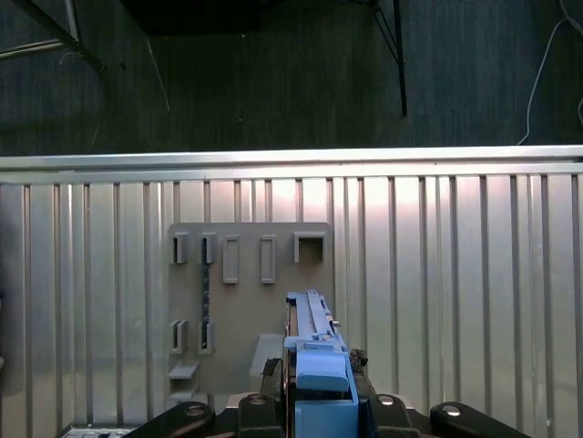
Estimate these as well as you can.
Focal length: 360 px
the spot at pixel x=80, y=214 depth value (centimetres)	46
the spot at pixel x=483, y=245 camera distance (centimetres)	46
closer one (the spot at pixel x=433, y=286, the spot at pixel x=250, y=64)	spot at pixel x=433, y=286
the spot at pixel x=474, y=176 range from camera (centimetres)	46
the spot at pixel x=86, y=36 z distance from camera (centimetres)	131
